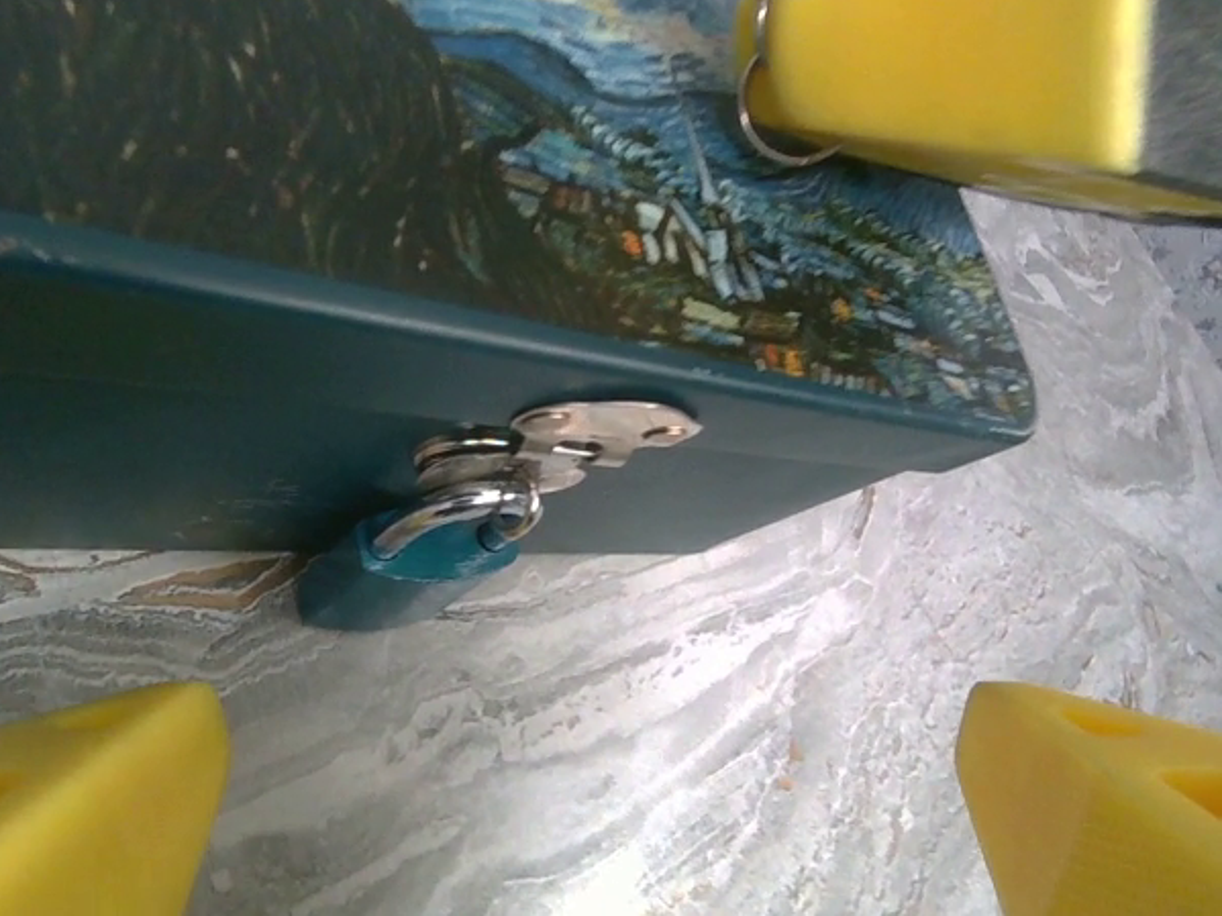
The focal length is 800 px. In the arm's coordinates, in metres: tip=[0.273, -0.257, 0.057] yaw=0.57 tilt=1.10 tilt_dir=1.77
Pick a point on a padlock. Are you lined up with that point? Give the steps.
Padlock: pixel (396, 566)
Going straight down, the gripper lands at: (427, 769)
Offset right in the picture ≈ -0.020 m
Offset up in the picture ≈ 0.021 m
Picture right, in the arm's axes = (cos(yaw), sin(yaw)) = (cos(0.57), sin(0.57)) = (0.842, 0.540)
Picture up, in the arm's axes = (-sin(yaw), cos(yaw)) = (-0.540, 0.842)
Move = offset right · picture right + offset up · picture up = -0.020 · (0.842, 0.540) + 0.021 · (-0.540, 0.842) = (-0.028, 0.007) m
Goal = tip + move = (0.273, -0.257) + (-0.028, 0.007) = (0.245, -0.250) m
Distance to move = √((-0.028)² + 0.007²) = 0.029 m
Lined up (within 0.02 m)? 0.029 ≥ 0.02, so no
